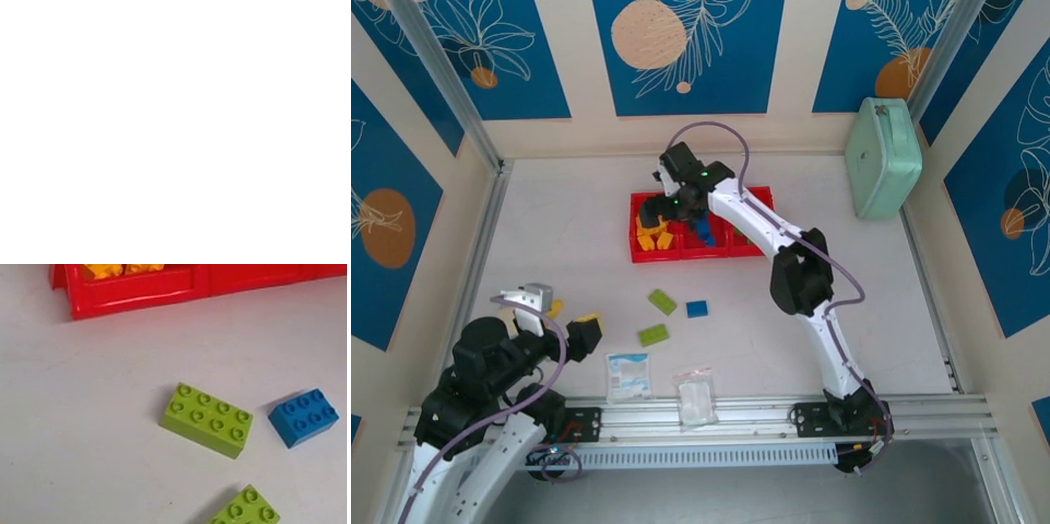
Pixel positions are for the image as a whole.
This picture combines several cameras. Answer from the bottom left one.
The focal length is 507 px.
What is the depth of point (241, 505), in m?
0.336
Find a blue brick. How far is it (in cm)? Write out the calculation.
Location: (303, 416)
Endpoints: (275, 430), (329, 402)
Apparent size = sqrt((329 - 275)^2 + (430 - 402)^2) = 61 px
Actual size: about 5.1 cm
Distance = focal length * actual size / apparent size = 507 * 5.1 / 61 = 42.4 cm
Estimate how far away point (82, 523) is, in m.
0.318
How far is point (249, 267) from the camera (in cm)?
46.3
